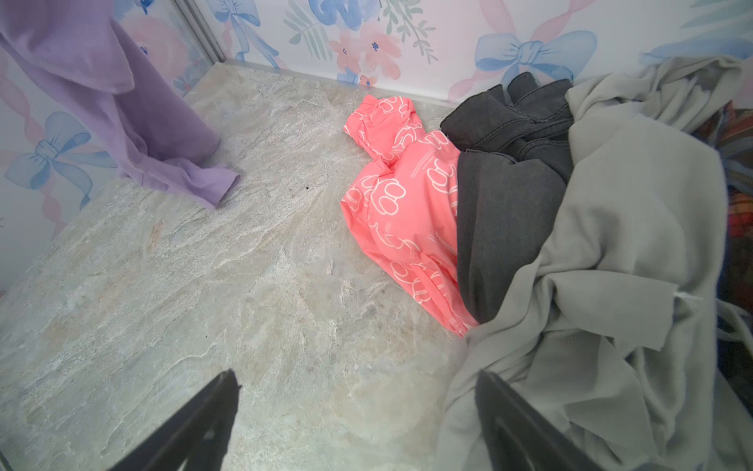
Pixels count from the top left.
Input: Tell the distance of the fingers tips to the cloth @ (x=398, y=205).
Output: About 0.218 m
Input: How close are the fingertips to the beige-grey garment @ (x=600, y=340), distance-wise?
Output: About 0.189 m
